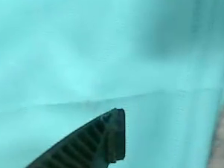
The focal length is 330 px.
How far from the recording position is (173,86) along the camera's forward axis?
16.7 centimetres

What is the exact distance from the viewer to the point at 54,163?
0.330 ft

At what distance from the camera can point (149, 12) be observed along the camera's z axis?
14.9 centimetres

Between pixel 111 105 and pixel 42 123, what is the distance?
0.038 meters

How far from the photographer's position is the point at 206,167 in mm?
186

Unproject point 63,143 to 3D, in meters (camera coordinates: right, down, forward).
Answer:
(-0.015, 0.019, 0.109)

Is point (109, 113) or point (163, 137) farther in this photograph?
point (163, 137)

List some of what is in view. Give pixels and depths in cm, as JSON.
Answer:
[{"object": "teal shirt", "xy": [52, 35], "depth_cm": 16.2}]

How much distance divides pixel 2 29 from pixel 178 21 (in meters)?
0.083

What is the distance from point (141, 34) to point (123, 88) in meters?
0.031

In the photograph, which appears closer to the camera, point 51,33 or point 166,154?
point 51,33

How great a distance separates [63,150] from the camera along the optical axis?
0.106 m

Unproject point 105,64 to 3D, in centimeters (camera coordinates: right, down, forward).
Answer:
(-0.3, -0.9, 16.2)

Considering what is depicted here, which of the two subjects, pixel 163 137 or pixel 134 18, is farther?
pixel 163 137

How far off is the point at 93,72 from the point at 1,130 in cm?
6.1

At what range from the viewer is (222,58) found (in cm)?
15.8

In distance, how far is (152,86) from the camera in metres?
0.168

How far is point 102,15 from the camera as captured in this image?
154 mm
